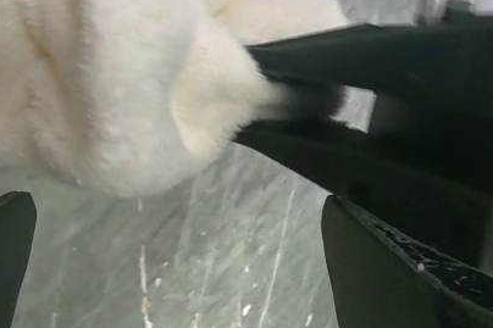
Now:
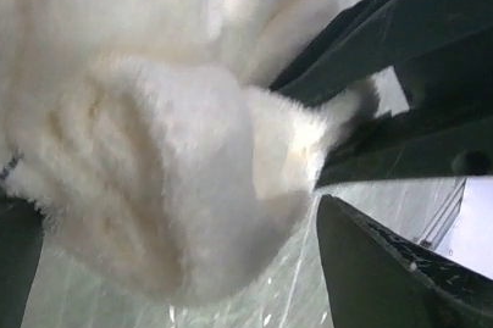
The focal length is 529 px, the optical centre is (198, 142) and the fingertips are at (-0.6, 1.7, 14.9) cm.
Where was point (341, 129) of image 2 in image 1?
[288, 109]
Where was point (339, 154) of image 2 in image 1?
[271, 124]
